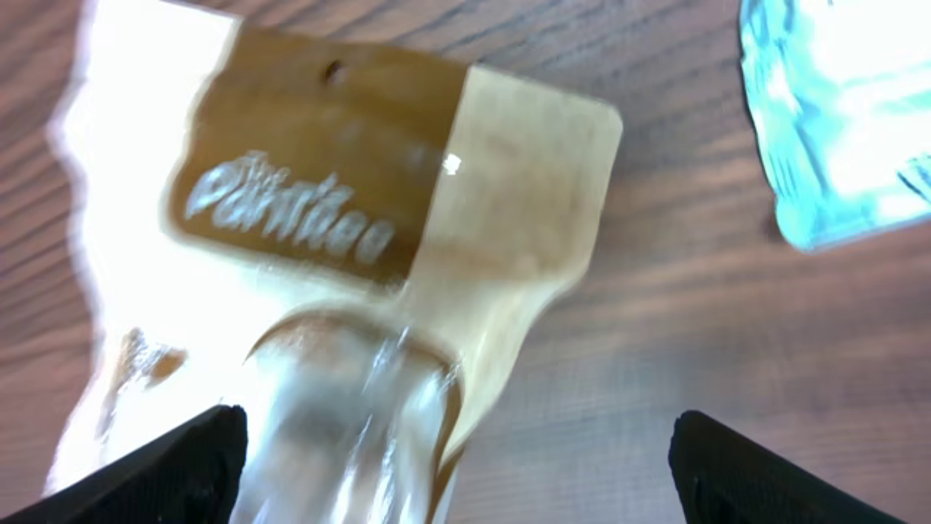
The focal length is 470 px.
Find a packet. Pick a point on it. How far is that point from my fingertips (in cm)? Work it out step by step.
Where the fingertips would meet: pixel (460, 433), depth: about 9.5 cm
Packet: pixel (341, 191), depth: about 14.4 cm
Ahead = object depth - fingertip depth = 14.4 - 9.5 = 4.9 cm
Right of the fingertips: about -3.7 cm
Down from the fingertips: about -5.6 cm
Straight-line distance = sqrt(ahead^2 + right^2 + down^2) = sqrt(4.9^2 + (-3.7)^2 + (-5.6)^2) = 8.3 cm
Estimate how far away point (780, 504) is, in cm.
6.3
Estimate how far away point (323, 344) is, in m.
0.146
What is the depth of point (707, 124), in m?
0.132
